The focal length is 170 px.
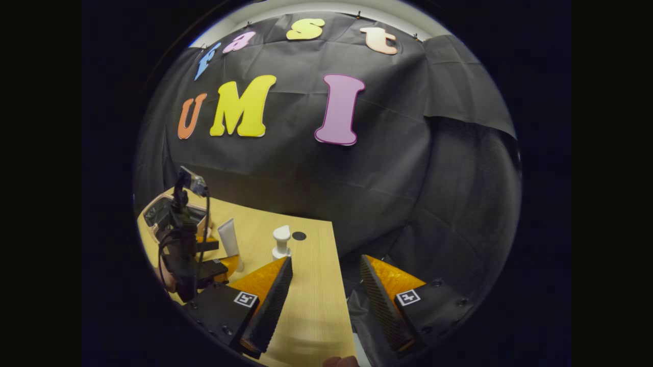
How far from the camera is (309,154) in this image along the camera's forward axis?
67.9 centimetres

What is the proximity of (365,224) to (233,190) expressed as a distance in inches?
27.35

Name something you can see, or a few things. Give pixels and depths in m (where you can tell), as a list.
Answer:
- tube [229,242]: 0.365 m
- suitcase [158,211]
- pump bottle [280,242]: 0.365 m

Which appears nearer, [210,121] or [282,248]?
[282,248]

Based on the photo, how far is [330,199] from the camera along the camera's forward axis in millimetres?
767

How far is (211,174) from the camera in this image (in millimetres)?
710

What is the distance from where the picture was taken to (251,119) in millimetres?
613

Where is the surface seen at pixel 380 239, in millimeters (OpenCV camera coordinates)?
(316, 258, 876)

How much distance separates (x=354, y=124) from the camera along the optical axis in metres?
0.623

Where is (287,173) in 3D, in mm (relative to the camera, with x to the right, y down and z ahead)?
(-159, -130, 713)

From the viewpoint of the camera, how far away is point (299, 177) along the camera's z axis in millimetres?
721

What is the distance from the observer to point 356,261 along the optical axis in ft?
3.076

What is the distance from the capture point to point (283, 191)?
2.461 feet

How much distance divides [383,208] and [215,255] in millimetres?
763

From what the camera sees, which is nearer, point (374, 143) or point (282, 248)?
point (282, 248)

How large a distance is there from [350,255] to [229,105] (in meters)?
1.111

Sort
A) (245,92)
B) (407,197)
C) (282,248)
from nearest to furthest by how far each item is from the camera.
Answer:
(282,248) < (245,92) < (407,197)

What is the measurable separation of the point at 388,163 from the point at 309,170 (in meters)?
0.360
